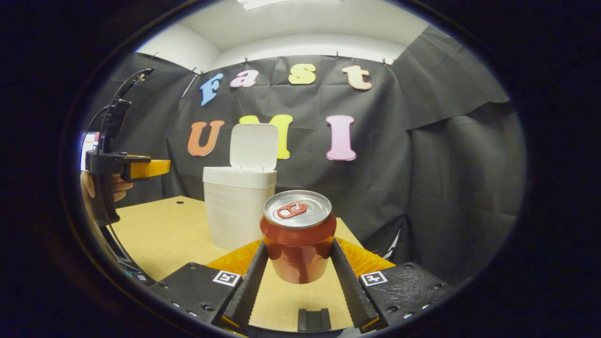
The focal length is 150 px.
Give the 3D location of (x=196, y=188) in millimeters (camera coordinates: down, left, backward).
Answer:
(118, 743, -867)

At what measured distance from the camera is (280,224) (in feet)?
0.318

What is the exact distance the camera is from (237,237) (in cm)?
38.1

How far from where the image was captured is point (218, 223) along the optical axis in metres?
0.375

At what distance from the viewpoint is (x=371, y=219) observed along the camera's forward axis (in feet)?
2.594

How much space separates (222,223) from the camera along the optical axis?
37.5 centimetres

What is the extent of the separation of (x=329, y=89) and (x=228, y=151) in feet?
2.633

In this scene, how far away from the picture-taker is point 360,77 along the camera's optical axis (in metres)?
0.778

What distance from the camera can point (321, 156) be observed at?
32.27 inches

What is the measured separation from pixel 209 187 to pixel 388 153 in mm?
884

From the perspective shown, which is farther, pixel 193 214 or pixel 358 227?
pixel 358 227

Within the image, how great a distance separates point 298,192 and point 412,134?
0.919 meters

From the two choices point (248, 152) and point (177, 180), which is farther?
point (177, 180)

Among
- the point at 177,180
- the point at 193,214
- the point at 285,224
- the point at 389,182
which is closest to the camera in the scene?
the point at 285,224

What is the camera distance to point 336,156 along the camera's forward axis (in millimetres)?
803

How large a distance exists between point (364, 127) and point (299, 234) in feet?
2.802

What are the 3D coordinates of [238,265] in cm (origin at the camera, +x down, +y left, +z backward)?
(7.4, 4.6, -8.1)

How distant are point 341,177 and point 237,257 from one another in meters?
0.770

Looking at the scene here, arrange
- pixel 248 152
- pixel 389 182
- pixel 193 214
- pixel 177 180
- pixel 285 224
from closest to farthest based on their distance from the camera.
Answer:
pixel 285 224 → pixel 248 152 → pixel 193 214 → pixel 389 182 → pixel 177 180

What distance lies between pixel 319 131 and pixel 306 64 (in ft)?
2.176

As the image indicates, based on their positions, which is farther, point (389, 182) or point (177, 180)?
point (177, 180)

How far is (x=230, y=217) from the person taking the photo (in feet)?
1.222

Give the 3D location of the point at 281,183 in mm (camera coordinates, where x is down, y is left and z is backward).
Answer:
(61, 118, -844)
